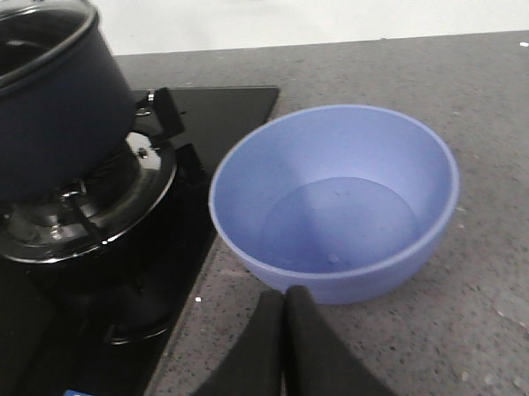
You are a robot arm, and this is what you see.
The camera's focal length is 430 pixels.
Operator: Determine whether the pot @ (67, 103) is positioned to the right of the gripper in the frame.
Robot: No.
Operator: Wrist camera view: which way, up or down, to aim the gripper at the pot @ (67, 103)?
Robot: Up.
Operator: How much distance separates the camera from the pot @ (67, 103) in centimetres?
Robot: About 28.8 cm.
